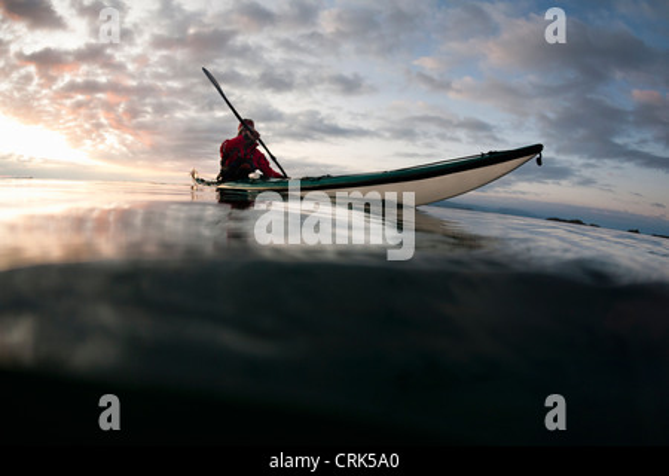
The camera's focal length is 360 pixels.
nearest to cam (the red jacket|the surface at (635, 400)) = surface at (635, 400)
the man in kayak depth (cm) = 459.3
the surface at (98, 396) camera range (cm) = 105.0
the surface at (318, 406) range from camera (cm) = 106.2
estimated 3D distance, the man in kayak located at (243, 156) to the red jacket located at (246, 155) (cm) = 4.4
